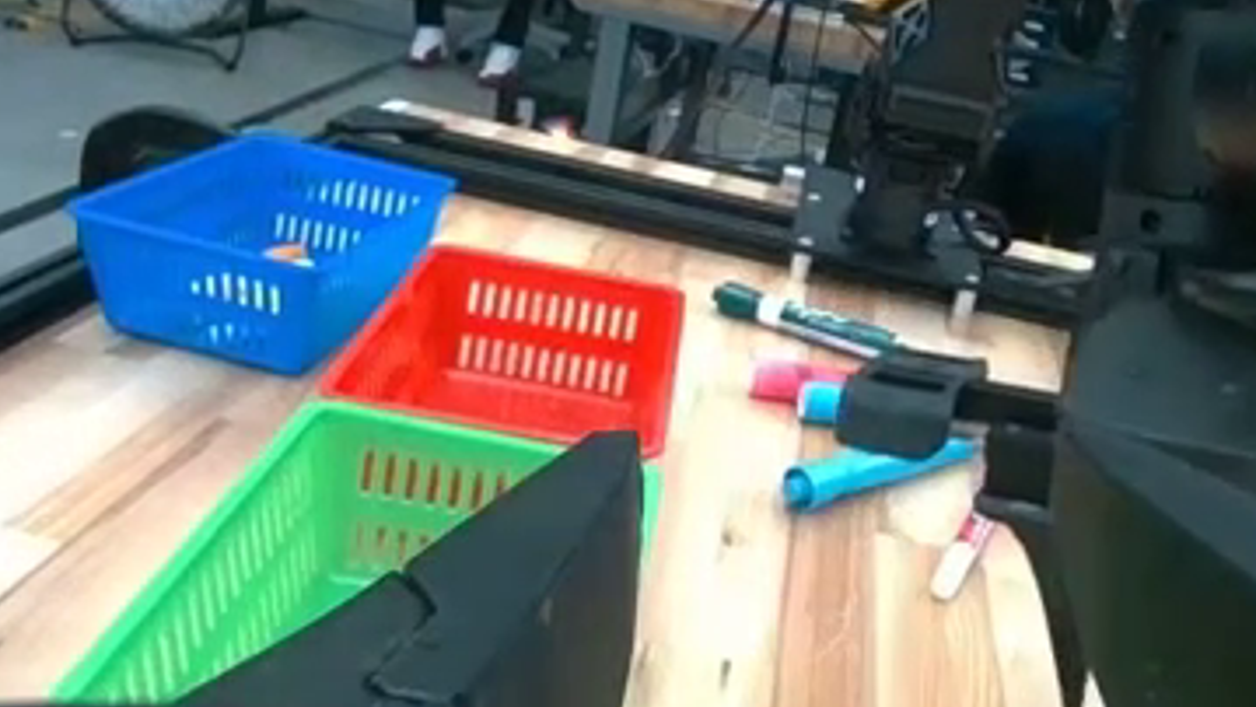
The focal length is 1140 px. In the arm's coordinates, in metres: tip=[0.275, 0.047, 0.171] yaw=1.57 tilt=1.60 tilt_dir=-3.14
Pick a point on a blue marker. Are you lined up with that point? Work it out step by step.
Blue marker: pixel (830, 481)
Going straight down, the gripper lands: below the picture
Offset right in the picture ≈ 0.044 m
Offset up in the picture ≈ 0.321 m
Picture right, in the arm's axes = (cos(yaw), sin(yaw)) = (cos(1.57), sin(1.57)) = (0.001, 1.000)
Picture up, in the arm's axes = (-sin(yaw), cos(yaw)) = (-1.000, 0.001)
Move = offset right × picture right + offset up × picture up = 0.044 × (0.001, 1.000) + 0.321 × (-1.000, 0.001) = (-0.321, 0.044) m
Goal = tip + move = (0.275, 0.047) + (-0.321, 0.044) = (-0.046, 0.091) m
Distance to move = √((-0.321)² + 0.044²) = 0.324 m
Lined up (within 0.02 m)? 0.324 ≥ 0.02, so no
